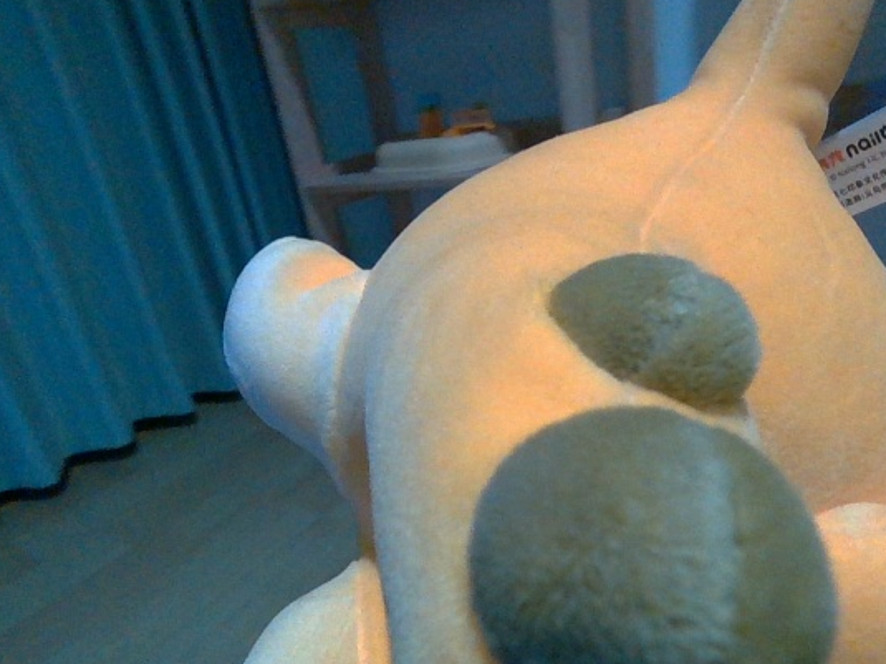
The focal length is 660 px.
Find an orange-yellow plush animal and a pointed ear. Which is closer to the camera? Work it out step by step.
Orange-yellow plush animal: at (615, 343), depth ≈ 6.9 cm
Pointed ear: at (780, 48), depth ≈ 13.4 cm
Compare the depths: 6.9 < 13.4
Answer: orange-yellow plush animal
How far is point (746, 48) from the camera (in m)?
0.14
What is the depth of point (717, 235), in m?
0.11
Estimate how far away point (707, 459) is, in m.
0.06
